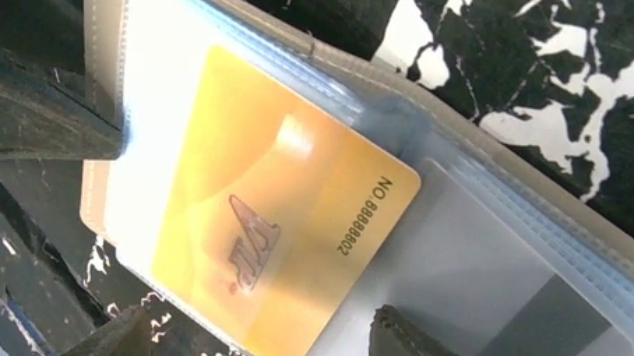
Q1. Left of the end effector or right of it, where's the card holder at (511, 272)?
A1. right

